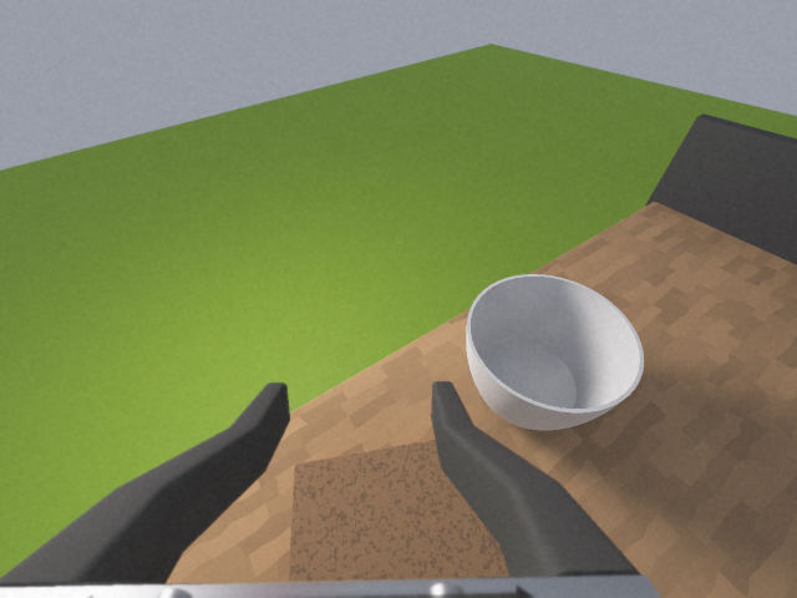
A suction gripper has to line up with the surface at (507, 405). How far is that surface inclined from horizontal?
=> 82°
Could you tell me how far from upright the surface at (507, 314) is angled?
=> 13°
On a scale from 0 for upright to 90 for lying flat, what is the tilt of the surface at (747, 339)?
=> 90°
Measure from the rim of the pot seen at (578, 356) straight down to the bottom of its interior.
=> 10.1 centimeters
